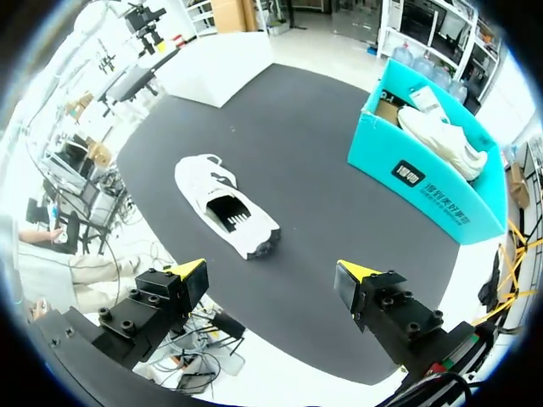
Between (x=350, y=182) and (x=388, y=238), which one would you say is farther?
(x=350, y=182)

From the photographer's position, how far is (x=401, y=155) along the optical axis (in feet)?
0.782

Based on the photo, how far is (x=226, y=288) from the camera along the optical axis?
326 millimetres

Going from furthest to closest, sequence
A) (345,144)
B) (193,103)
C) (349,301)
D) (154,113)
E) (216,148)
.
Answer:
(154,113) > (193,103) > (216,148) > (345,144) > (349,301)

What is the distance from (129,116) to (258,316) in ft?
11.410

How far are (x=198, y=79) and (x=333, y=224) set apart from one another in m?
0.506

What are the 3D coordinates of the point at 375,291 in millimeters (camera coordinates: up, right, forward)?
(-41, 46, 63)

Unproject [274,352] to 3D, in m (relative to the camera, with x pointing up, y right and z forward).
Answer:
(-0.892, 0.011, 0.771)

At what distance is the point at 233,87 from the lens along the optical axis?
48.6 centimetres

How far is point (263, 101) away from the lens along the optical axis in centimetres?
47.5

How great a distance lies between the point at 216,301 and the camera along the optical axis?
1.047ft

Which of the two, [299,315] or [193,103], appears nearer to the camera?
[299,315]

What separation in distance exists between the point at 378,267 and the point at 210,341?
106.3 centimetres

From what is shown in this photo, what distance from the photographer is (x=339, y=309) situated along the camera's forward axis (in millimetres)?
276

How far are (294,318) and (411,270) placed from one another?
258mm

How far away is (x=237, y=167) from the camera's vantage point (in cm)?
41.1

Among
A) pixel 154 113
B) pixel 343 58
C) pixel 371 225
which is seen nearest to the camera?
pixel 371 225

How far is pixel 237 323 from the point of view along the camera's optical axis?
83.5 cm

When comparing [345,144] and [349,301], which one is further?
[345,144]

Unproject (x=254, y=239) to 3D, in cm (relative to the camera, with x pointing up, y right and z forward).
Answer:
(-5.9, -2.8, 26.5)

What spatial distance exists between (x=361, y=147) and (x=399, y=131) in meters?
0.096

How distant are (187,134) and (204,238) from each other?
1.088 ft

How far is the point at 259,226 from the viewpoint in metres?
0.271
